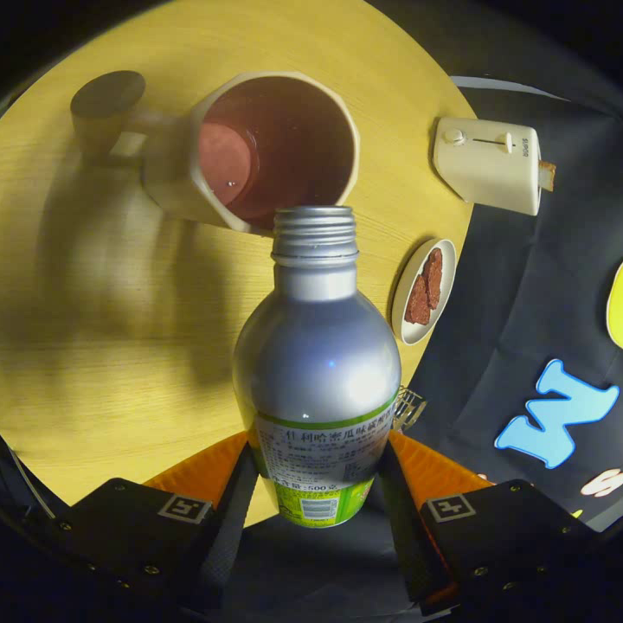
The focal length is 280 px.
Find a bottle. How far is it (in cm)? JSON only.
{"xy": [317, 353], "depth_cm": 8.1}
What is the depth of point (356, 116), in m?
0.234
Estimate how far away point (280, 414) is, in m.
0.084
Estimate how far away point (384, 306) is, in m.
0.419
